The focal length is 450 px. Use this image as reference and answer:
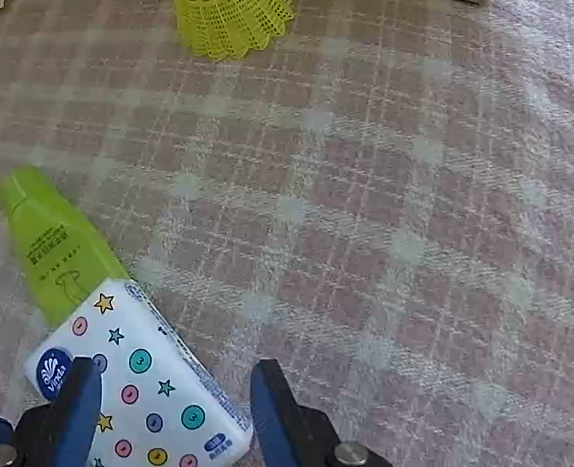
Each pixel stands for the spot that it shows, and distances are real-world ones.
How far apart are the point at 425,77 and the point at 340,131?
0.045 meters

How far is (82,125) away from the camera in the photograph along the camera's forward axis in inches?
7.88

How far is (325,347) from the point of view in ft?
0.504

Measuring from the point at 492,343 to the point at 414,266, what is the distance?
0.040m

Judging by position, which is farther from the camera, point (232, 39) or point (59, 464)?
point (232, 39)

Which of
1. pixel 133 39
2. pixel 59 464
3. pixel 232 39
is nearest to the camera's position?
pixel 59 464

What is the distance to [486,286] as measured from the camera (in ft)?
0.490

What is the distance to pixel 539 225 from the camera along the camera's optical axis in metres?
0.150

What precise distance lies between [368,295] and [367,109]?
0.239ft

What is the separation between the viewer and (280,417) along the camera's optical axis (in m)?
0.089

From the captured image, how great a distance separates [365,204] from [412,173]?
2.2cm

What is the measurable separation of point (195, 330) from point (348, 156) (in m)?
0.088

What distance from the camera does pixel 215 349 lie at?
160 mm

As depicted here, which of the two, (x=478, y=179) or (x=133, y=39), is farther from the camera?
(x=133, y=39)

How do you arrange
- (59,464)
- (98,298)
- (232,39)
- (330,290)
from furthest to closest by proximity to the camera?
(232,39), (330,290), (98,298), (59,464)

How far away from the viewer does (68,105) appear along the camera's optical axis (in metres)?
0.206

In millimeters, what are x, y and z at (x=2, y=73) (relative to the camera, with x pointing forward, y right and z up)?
(227, -171, 105)

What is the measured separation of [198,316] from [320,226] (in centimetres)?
5.6

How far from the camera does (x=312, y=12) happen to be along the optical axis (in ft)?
0.630

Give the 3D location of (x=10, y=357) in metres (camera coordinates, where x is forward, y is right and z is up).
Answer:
(0.174, -0.126, -0.058)

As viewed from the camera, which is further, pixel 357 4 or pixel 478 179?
pixel 357 4

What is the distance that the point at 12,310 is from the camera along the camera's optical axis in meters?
0.180

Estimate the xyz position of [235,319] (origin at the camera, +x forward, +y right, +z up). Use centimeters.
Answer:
(16.2, -1.8, -3.1)
